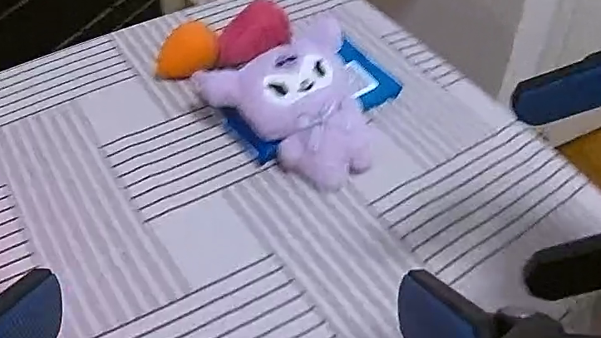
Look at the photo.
Prompt: Which way, left or right, should the purple plush character doll be dragged across the image to reach the orange soft ball at pixel (184, 51)?
Response: left

Prompt: Which 3D move takes the red-pink soft ball at pixel (255, 31) to the purple plush character doll at pixel (305, 112), stated as camera left/right, up/down and forward/back distances? (Unit: cm) Positive means left and up and forward.
Response: -2.8, -6.2, -6.2

Prompt: The orange soft ball at pixel (184, 51) is the goal: which vertical direction on screen gets the purple plush character doll there?
Response: up

Prompt: Is the orange soft ball at pixel (184, 51) narrow enough to fit between gripper fingers that open to 1.8cm? True or false?
Response: false

